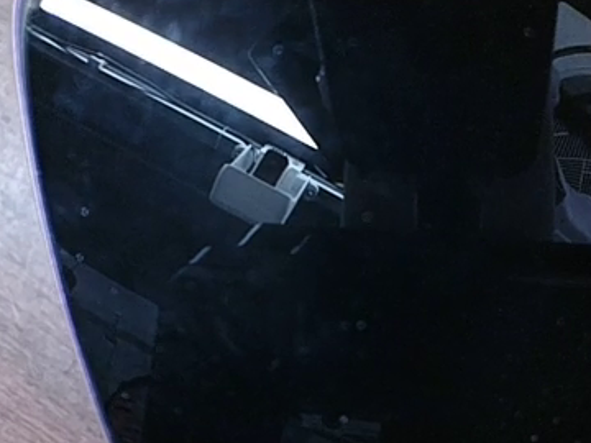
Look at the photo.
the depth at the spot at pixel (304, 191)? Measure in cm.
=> Maybe 6.9cm.
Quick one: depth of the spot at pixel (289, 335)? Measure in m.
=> Depth: 0.072m.
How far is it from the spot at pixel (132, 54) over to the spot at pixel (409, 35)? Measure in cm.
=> Roughly 3.6cm.
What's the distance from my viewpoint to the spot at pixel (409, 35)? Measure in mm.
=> Somewhere near 63mm.
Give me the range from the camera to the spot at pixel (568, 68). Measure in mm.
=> 60mm.
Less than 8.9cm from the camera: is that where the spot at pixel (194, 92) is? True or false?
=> True
